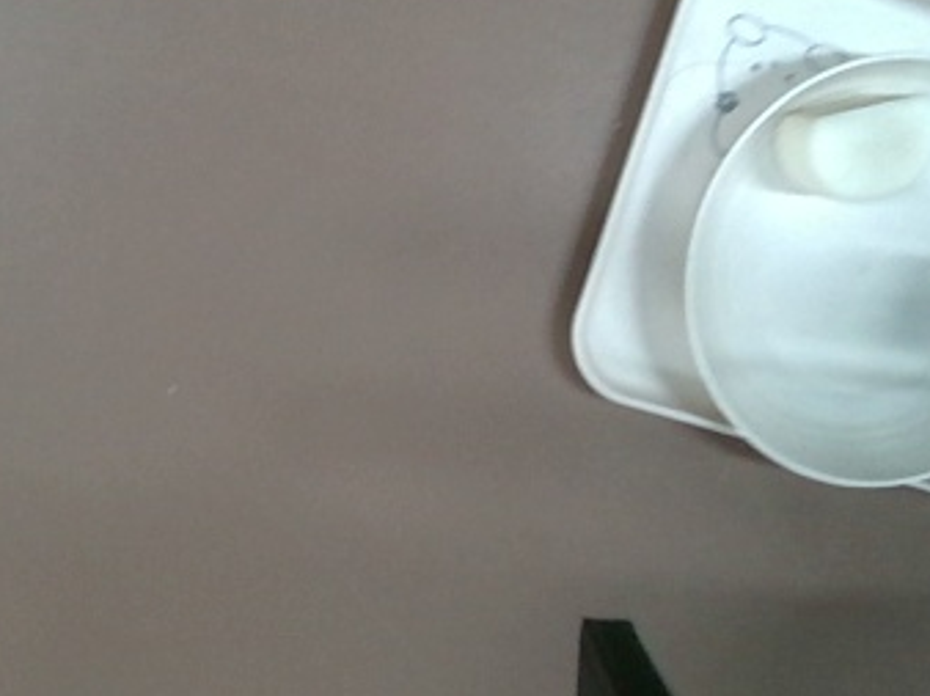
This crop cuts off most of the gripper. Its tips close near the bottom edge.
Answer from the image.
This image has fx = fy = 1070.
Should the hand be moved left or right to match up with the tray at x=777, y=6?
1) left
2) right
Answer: 2) right
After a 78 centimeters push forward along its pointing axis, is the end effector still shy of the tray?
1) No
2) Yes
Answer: 1) No
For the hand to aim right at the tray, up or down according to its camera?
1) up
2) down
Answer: 1) up
